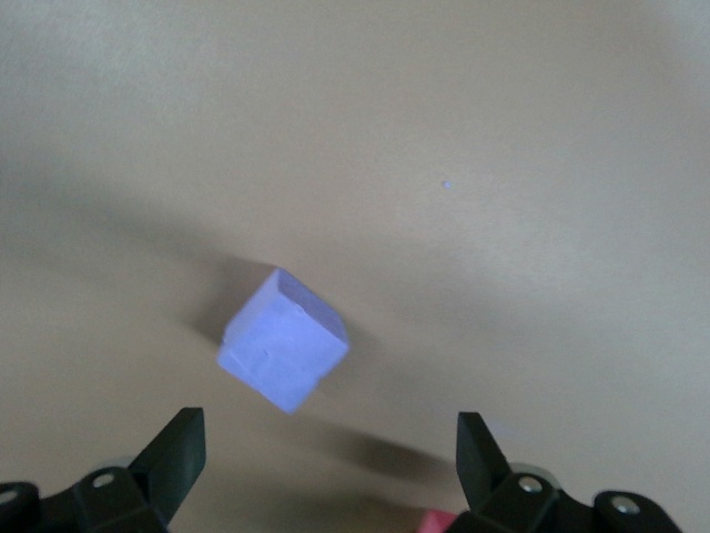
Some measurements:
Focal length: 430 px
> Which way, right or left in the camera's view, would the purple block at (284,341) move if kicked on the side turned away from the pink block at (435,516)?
right
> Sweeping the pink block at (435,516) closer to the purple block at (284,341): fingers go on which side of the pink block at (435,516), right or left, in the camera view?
right
